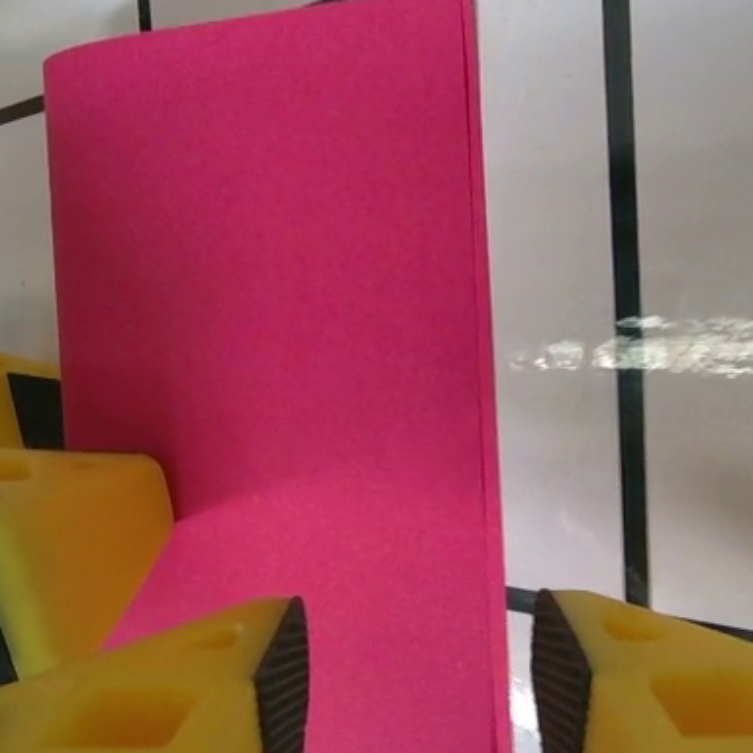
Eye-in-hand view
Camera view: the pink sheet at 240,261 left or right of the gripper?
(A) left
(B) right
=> A
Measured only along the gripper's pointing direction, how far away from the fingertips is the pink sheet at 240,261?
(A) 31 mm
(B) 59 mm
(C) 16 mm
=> B
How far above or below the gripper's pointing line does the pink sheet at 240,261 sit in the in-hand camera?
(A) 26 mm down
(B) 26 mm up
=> B
